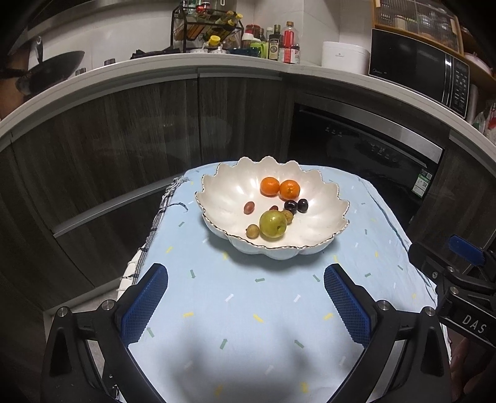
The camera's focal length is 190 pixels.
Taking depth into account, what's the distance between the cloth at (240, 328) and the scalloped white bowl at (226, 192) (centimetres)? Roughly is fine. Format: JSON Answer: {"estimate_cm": 27}
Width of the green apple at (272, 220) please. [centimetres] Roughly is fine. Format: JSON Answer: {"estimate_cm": 5}
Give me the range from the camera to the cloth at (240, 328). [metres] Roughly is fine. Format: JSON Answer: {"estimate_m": 0.21}
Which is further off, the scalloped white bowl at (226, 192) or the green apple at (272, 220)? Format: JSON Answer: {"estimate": "scalloped white bowl"}
